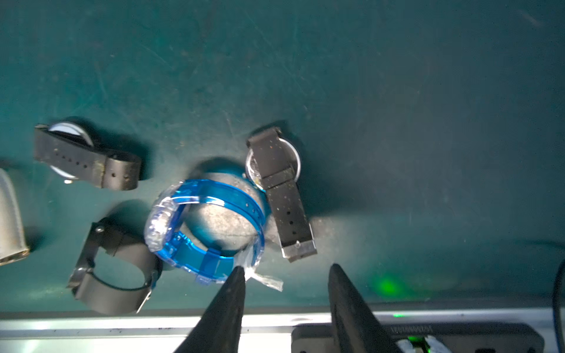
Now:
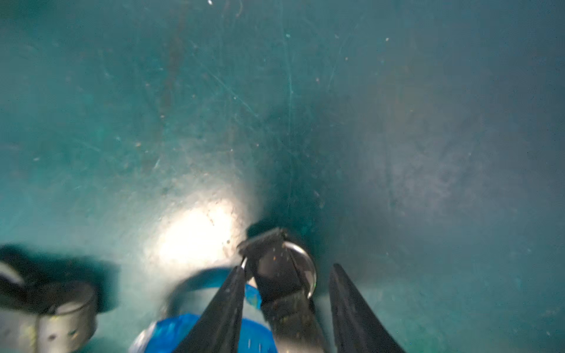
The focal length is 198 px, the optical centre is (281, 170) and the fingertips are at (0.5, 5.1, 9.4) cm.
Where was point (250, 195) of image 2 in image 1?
[258, 103]
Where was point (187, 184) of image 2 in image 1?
[214, 88]
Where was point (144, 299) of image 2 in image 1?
[173, 172]
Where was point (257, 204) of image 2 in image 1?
[263, 111]
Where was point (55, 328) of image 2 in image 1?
[116, 168]
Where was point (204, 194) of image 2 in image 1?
[226, 98]
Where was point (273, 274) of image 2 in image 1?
[270, 157]
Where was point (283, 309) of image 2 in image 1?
[276, 180]
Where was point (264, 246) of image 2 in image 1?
[264, 138]
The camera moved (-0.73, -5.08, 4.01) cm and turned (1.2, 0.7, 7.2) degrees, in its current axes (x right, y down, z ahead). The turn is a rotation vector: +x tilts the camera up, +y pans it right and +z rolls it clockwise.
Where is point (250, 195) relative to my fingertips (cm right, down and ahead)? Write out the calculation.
Same point in image 1: (258, 103)
Lens distortion: small, but non-square pixels can throw off triangulation
Depth ≈ 10.1 cm
Right of the camera = (x − centre x) × depth / focal length = (250 − 281) × 10.1 / 198 = -1.6 cm
Down from the camera = (y − centre y) × depth / focal length = (195 − 170) × 10.1 / 198 = 1.3 cm
From the fingertips = (right, down, depth) − fingertips = (-1.6, 1.3, 10.1) − (0.5, 5.1, 9.4) = (-2.1, -3.8, 0.7) cm
Between the fingers? no
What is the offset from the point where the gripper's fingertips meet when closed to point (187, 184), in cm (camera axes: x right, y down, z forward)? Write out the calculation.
Same point in image 1: (214, 88)
Lens distortion: small, but non-square pixels can throw off triangulation
Depth ≈ 9.9 cm
Right of the camera = (x − centre x) × depth / focal length = (187 − 281) × 9.9 / 198 = -4.7 cm
Down from the camera = (y − centre y) × depth / focal length = (184 − 170) × 9.9 / 198 = 0.7 cm
From the fingertips = (right, down, depth) − fingertips = (-4.7, 0.7, 9.9) − (0.5, 5.1, 9.4) = (-5.2, -4.4, 0.5) cm
Between the fingers? no
